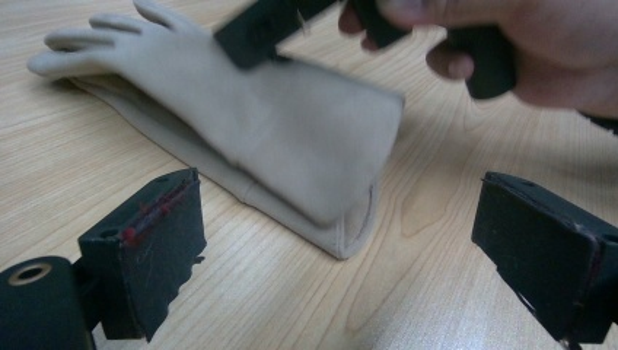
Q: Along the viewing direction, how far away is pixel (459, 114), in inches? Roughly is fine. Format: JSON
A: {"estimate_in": 10}
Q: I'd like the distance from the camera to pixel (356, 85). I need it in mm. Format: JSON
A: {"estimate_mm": 158}
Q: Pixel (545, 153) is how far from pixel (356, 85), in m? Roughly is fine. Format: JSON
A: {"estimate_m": 0.18}
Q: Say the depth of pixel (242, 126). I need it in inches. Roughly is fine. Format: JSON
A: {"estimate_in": 6}
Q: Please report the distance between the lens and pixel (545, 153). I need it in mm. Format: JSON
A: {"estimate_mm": 236}
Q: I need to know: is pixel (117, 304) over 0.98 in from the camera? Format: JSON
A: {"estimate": true}
